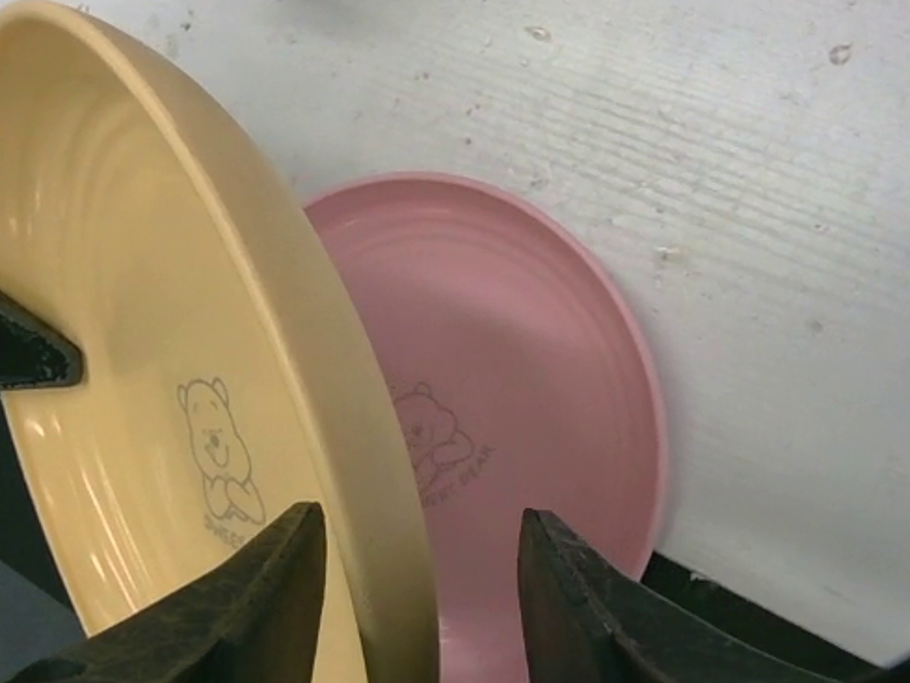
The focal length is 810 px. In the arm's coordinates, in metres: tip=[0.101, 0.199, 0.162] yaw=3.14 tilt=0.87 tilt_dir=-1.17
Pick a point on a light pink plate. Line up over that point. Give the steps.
Light pink plate: at (492, 311)
Spot straight below the gripper: (599, 437)
Offset right in the image ~ -0.042 m
Offset up in the image ~ 0.044 m
Image right, in the arm's axes = (cos(yaw), sin(yaw)) = (cos(3.14), sin(3.14)) = (-1.000, 0.002)
Image up, in the arm's axes = (-sin(yaw), cos(yaw)) = (-0.002, -1.000)
Move = offset right * image right + offset up * image up = -0.042 * (-1.000, 0.002) + 0.044 * (-0.002, -1.000) = (0.042, -0.044) m
Target = tip + move = (0.101, 0.199) + (0.042, -0.044) = (0.143, 0.155) m
Distance to move = sqrt(0.042**2 + (-0.044)**2) = 0.061 m
Already lined up (within 0.02 m)? 0.061 >= 0.02, so no
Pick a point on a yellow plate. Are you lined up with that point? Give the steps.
Yellow plate: at (142, 233)
Spot straight below the gripper: (599, 437)
Offset right in the image ~ -0.082 m
Offset up in the image ~ 0.058 m
Image right, in the arm's axes = (cos(yaw), sin(yaw)) = (cos(3.14), sin(3.14)) = (-1.000, 0.002)
Image up, in the arm's axes = (-sin(yaw), cos(yaw)) = (-0.002, -1.000)
Move = offset right * image right + offset up * image up = -0.082 * (-1.000, 0.002) + 0.058 * (-0.002, -1.000) = (0.082, -0.058) m
Target = tip + move = (0.101, 0.199) + (0.082, -0.058) = (0.183, 0.141) m
Distance to move = sqrt(0.082**2 + (-0.058)**2) = 0.100 m
Lined up (within 0.02 m)? 0.100 >= 0.02, so no
